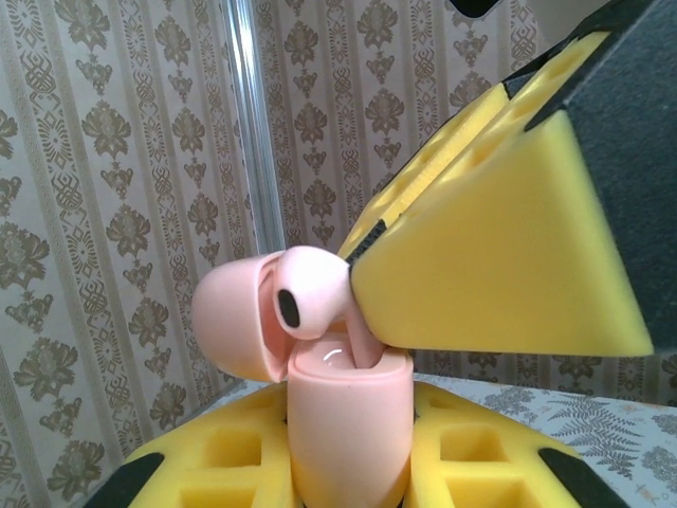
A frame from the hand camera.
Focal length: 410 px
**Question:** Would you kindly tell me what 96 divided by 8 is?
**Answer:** It's 12.

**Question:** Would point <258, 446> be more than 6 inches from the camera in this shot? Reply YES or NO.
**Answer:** NO

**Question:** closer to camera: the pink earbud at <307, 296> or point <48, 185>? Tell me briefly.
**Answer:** Should be the pink earbud at <307, 296>.

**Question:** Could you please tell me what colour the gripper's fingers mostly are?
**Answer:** The gripper's fingers are mostly yellow, with some black parts.

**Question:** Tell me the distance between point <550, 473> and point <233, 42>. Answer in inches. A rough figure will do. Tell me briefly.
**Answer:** Around 32 inches.

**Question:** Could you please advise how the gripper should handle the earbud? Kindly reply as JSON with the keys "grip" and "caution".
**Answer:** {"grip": "Hold it gently by the stem or sides with light pressure", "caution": "Avoid squeezing hard, and keep it clear of the case's edges while moving it"}

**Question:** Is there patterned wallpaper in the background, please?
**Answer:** Yes, there is.

